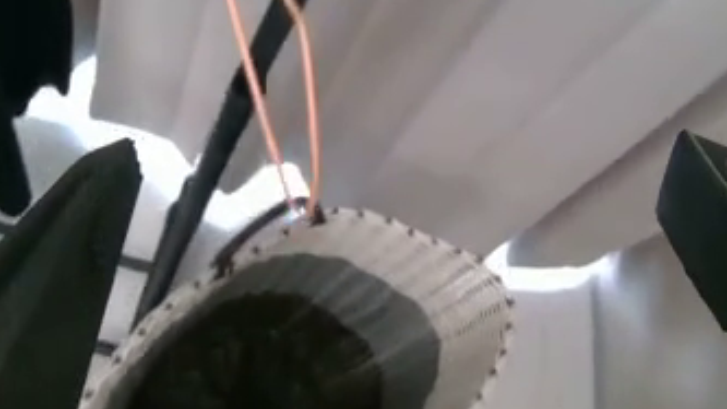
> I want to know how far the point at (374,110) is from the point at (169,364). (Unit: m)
0.485 metres
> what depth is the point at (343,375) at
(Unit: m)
1.120 metres
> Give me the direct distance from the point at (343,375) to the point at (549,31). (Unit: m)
0.615 metres
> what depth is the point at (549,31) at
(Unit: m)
0.801 metres
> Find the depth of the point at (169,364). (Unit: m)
1.054 metres
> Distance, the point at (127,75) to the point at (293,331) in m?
0.479 metres
